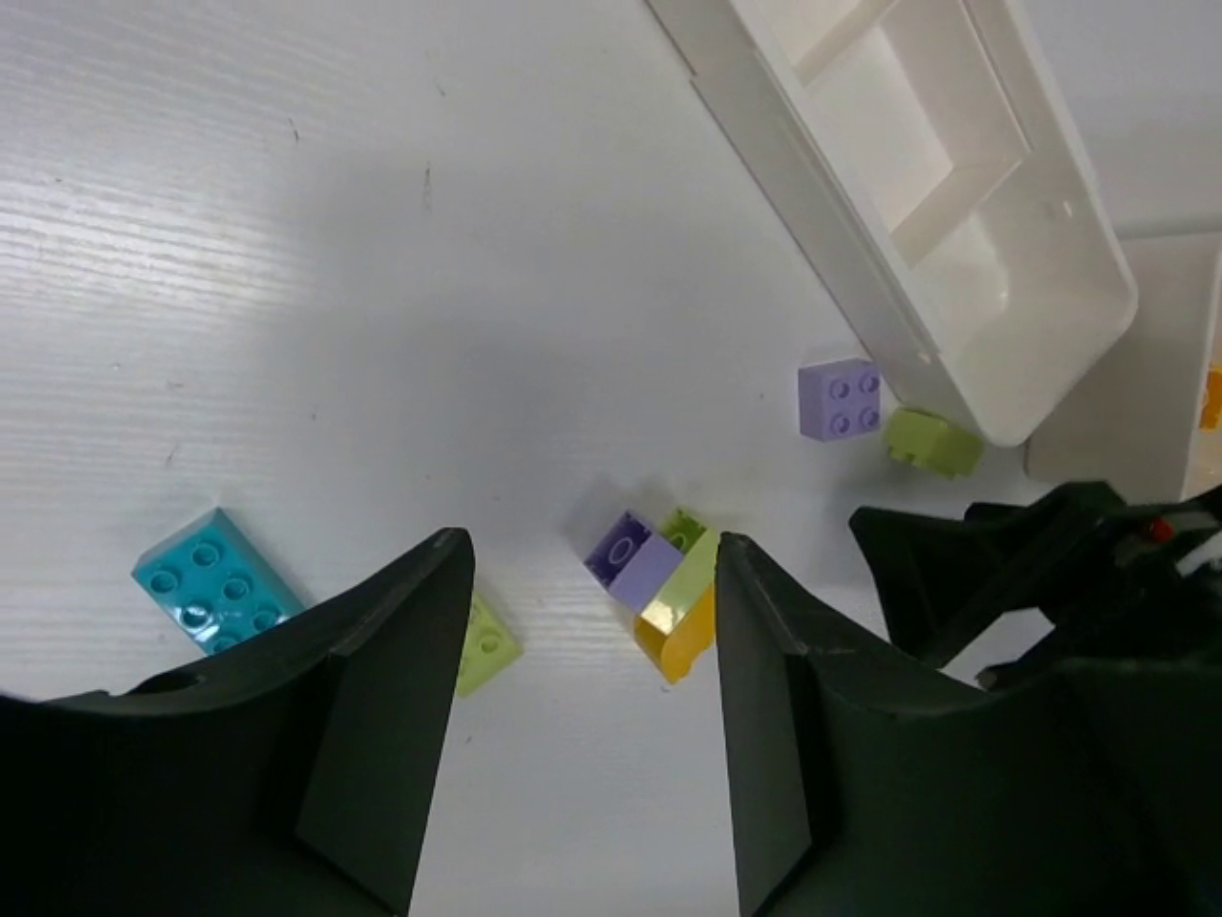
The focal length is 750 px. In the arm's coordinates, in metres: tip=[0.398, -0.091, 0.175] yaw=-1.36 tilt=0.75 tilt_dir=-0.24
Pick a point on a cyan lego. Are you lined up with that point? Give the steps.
Cyan lego: pixel (205, 574)
Spot straight below the gripper: (445, 423)
Gap right in the image ≈ -0.087 m
Gap up in the image ≈ -0.045 m
Image right, in the arm's axes = (cos(yaw), sin(yaw)) = (cos(-1.36), sin(-1.36)) = (0.209, -0.978)
Image up, in the arm's axes = (-sin(yaw), cos(yaw)) = (0.978, 0.209)
Move = gap right × image right + gap up × image up = -0.087 × (0.209, -0.978) + (-0.045) × (0.978, 0.209) = (-0.062, 0.076) m
Goal = tip + move = (0.398, -0.091) + (-0.062, 0.076) = (0.336, -0.015) m
Length of the move = √((-0.062)² + 0.076²) = 0.098 m
Lined up (within 0.02 m)? 0.098 ≥ 0.02, so no
